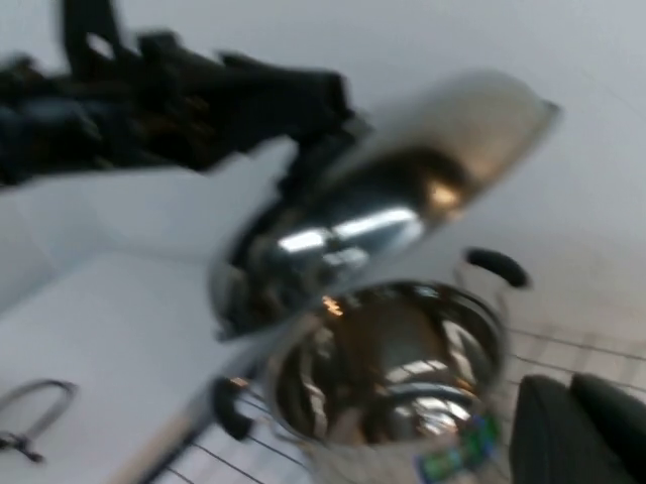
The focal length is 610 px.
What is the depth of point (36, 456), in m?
0.76
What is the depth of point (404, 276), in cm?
82.8
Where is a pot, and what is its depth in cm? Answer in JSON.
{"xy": [380, 382], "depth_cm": 66.8}
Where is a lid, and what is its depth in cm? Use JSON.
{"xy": [425, 163], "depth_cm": 26.5}
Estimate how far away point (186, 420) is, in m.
0.74
